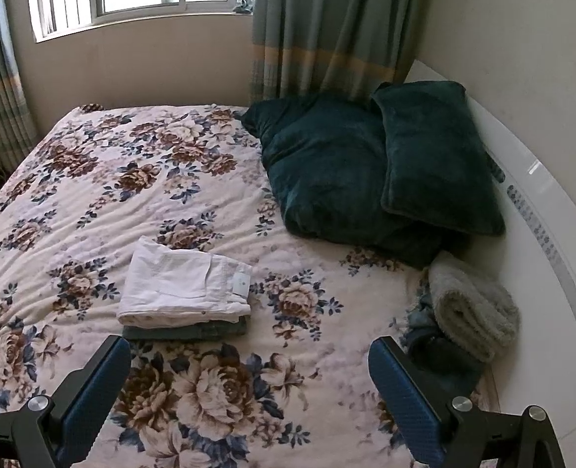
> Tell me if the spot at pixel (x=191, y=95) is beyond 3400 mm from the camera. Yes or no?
No
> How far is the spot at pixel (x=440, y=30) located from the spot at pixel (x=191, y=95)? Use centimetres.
Roughly 142.6 cm
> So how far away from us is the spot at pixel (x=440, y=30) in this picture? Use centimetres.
Roughly 114.8 cm
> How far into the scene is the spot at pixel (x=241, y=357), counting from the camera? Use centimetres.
Roughly 63.6 cm
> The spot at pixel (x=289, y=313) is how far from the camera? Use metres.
Roughly 0.741 m
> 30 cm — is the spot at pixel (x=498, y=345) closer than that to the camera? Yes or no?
No
